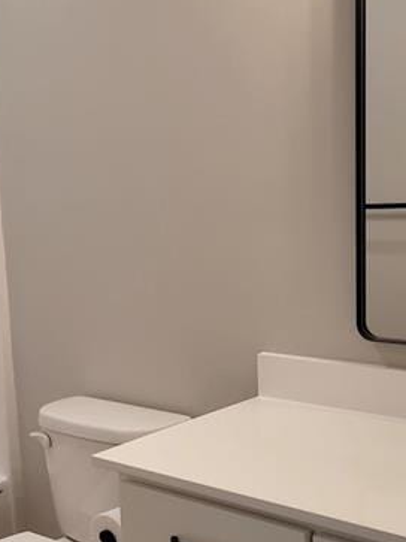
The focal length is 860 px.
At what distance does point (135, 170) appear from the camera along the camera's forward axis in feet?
6.87

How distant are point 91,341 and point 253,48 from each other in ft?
2.81

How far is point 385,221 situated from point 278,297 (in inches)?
11.9

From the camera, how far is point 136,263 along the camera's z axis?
212cm

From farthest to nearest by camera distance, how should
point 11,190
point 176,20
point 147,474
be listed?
point 11,190
point 176,20
point 147,474

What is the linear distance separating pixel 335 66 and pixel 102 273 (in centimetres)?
80

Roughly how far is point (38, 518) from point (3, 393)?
15.3 inches

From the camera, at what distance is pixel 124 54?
6.82 feet

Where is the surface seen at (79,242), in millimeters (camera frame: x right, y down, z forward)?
(-321, -73, 2241)

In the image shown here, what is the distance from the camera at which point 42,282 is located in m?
2.35

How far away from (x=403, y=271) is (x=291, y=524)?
1.96 ft

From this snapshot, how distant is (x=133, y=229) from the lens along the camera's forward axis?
2116 millimetres

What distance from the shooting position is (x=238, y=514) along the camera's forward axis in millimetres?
1315

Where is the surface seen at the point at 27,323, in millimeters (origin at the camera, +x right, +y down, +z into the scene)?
(-496, 148, 2411)

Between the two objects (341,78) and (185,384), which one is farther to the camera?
(185,384)

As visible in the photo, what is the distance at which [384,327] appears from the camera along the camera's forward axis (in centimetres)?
169

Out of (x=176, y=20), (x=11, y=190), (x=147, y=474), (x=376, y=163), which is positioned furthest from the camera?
(x=11, y=190)

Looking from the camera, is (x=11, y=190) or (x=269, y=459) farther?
(x=11, y=190)

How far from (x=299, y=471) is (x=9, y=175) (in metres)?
1.35

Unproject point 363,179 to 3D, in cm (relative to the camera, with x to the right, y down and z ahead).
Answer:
(30, -17, 169)

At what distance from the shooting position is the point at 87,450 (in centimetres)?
200

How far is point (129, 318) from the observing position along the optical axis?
2152 millimetres

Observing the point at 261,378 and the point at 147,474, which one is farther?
the point at 261,378
